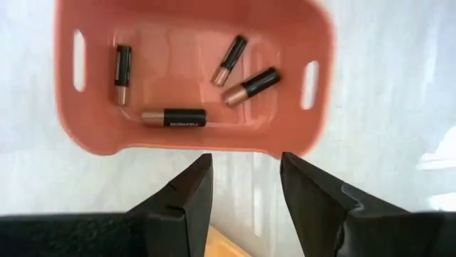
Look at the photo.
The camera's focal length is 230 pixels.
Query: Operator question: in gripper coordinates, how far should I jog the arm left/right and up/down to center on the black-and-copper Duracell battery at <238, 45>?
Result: Left 0.2 cm / up 5.3 cm.
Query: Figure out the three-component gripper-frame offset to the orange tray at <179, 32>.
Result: Left 4.6 cm / up 6.2 cm / forward 9.2 cm.
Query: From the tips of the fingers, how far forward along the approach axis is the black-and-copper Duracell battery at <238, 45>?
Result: Around 9.2 cm.
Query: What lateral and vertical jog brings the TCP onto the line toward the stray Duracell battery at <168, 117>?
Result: Left 5.4 cm / up 0.3 cm.
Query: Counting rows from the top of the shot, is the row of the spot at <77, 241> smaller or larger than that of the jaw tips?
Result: Larger.
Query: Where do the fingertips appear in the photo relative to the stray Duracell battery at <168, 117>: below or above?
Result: Below.
